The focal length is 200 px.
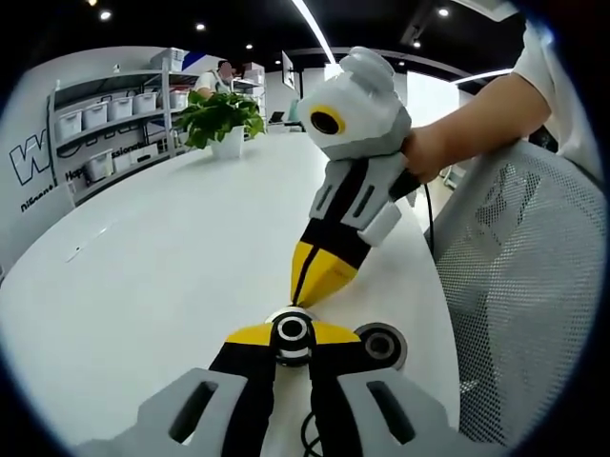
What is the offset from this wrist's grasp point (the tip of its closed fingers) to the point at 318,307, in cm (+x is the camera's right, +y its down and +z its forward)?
(1.2, 0.5, 4.7)

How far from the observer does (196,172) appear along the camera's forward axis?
22.51 inches

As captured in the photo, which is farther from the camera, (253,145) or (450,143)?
(253,145)

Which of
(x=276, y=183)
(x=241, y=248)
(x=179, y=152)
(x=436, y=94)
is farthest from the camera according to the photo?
(x=436, y=94)

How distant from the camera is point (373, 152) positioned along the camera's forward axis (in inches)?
5.42

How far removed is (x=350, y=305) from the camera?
162 mm

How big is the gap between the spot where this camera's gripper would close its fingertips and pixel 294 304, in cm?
3.6

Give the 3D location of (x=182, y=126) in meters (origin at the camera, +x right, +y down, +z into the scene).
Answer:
(-0.444, -0.398, 0.587)

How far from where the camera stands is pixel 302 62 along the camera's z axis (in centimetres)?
408.7

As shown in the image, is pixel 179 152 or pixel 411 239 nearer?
pixel 411 239

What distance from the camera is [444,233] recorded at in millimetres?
220

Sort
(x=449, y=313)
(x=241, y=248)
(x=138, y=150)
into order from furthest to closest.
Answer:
1. (x=138, y=150)
2. (x=241, y=248)
3. (x=449, y=313)

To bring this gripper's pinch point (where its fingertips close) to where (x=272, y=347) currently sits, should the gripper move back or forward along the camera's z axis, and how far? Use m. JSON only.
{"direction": "back", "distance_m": 0.033}

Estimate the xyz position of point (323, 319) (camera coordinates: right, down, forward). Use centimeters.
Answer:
(1.8, 7.0, 15.1)

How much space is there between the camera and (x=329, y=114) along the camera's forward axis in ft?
0.402

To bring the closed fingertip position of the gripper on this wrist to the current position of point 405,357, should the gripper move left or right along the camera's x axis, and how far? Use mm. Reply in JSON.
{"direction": "right", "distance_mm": 66}

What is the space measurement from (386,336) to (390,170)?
0.376 ft

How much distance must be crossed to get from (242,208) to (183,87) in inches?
127.01

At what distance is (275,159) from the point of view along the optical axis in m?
0.645

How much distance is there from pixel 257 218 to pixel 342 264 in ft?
0.629

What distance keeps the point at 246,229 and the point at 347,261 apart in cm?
17.4

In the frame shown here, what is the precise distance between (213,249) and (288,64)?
7.212 ft

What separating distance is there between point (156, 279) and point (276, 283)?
141 millimetres

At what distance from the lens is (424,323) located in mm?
136

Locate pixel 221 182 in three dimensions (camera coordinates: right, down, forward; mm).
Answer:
(-195, -122, 460)

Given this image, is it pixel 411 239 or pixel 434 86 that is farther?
pixel 434 86

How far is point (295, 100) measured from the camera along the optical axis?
1729 mm
